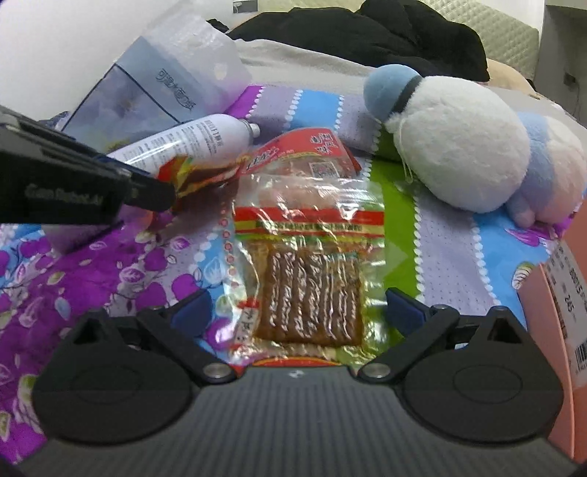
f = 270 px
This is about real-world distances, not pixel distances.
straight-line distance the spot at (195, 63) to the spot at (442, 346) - 30.9 centimeters.
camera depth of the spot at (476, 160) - 20.2 centimeters.
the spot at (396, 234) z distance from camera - 21.2 centimeters.
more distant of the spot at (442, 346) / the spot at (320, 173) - The spot at (320, 173).
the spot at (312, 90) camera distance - 33.6 centimeters.
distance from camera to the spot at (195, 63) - 23.7 centimeters.
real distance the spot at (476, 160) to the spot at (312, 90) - 23.1 centimeters.
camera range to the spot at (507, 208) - 23.4 centimeters.
